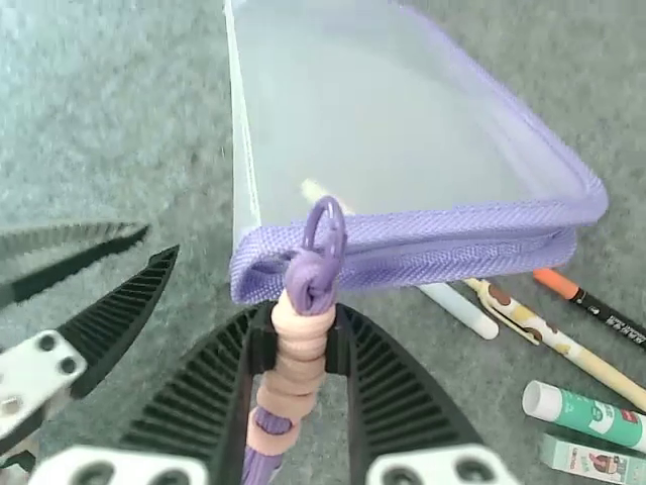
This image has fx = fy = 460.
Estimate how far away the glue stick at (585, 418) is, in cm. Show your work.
Actual span ≈ 1.9 cm
Edge pixels: (581, 432), (592, 399)
Span in the image = √((592 − 581)² + (432 − 399)²) = 35 px
Depth = focal length × actual span ÷ span in the image = 460 × 1.9 ÷ 35 = 25.0 cm
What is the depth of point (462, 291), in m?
0.281
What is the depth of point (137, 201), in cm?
28.6
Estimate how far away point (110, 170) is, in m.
0.290
